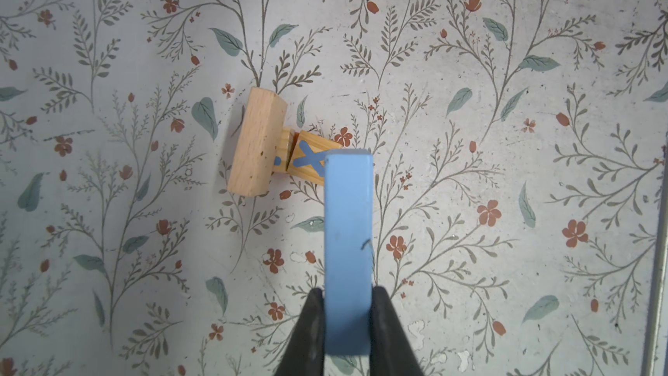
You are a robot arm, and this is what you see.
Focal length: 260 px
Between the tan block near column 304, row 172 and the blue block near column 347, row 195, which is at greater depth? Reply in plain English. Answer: My answer is the tan block.
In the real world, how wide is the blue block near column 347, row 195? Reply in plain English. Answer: That'd be about 0.6 inches.
